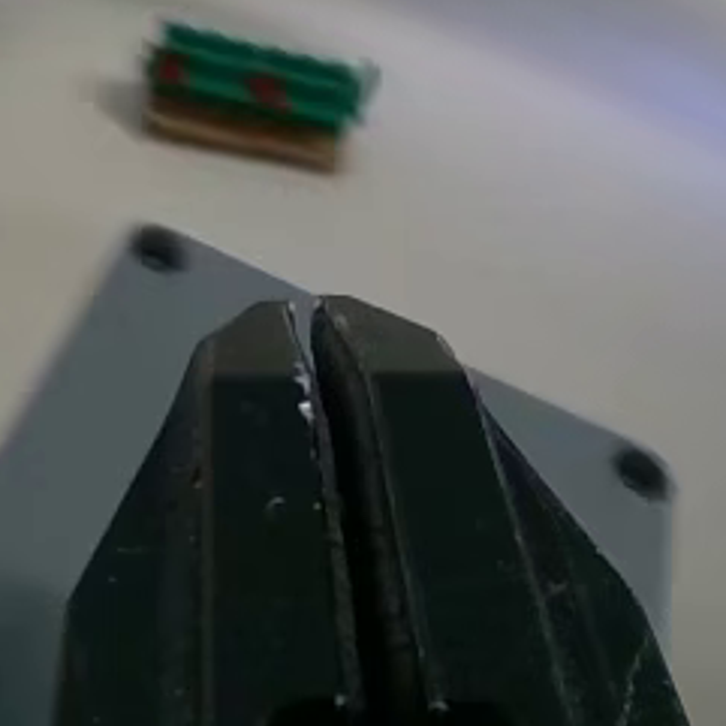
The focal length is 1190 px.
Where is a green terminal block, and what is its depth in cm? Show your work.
Position in the image: (227, 94)
Opposite edges: (145, 74), (357, 120)
Size in pixels = √((357 − 145)² + (120 − 74)²) = 217 px
True size ≈ 4.6 cm
Depth = focal length × true size / size in pixels = 1190 × 4.6 / 217 = 25.2 cm
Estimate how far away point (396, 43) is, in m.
0.308
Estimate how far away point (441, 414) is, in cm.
7.3
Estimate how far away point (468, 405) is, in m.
0.075
